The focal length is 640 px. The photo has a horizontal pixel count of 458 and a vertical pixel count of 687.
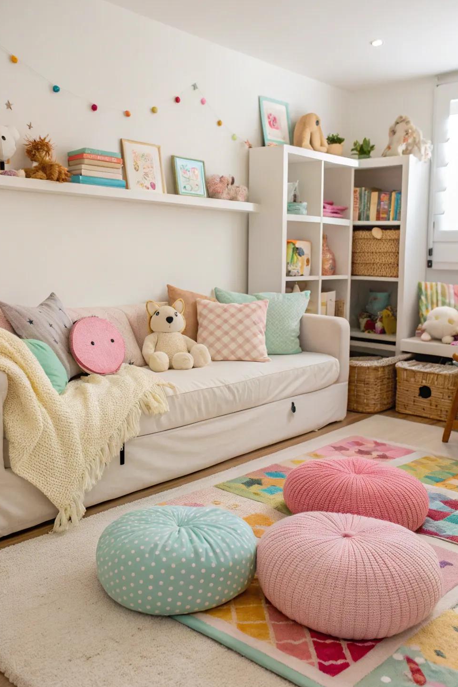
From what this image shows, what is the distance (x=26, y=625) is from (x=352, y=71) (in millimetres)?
4152

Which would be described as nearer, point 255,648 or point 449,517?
point 255,648

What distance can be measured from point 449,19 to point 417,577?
123 inches

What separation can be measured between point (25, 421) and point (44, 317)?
0.69 metres

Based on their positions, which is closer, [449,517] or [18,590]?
[18,590]

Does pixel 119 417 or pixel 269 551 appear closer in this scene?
pixel 269 551

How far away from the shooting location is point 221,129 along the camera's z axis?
4.10m

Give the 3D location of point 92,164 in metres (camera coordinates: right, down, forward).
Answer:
(-0.68, -0.90, 3.20)

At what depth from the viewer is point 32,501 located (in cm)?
234

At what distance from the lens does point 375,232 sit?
472 centimetres

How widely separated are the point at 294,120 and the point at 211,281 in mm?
1434

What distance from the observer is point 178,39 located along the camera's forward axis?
374 cm

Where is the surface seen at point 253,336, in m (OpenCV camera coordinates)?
(0.14, -0.04, 3.58)

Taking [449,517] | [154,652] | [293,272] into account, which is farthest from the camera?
[293,272]

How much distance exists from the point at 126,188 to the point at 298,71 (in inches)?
74.3

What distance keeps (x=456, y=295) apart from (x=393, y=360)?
2.24ft

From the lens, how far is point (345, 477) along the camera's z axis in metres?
2.39

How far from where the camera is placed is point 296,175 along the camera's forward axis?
4.61 metres

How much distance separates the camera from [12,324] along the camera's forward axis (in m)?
2.72

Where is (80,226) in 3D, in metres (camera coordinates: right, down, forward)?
(-0.78, -0.62, 3.36)

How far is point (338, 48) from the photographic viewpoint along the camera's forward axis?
4045 millimetres

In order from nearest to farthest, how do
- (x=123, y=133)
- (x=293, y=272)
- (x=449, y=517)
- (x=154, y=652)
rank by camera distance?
1. (x=154, y=652)
2. (x=449, y=517)
3. (x=123, y=133)
4. (x=293, y=272)

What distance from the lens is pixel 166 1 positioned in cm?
330
